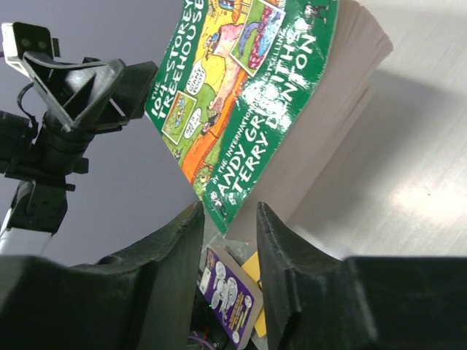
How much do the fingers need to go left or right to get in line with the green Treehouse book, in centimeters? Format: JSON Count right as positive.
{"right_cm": 0.7}
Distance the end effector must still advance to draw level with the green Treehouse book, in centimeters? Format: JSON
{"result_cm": 8.0}
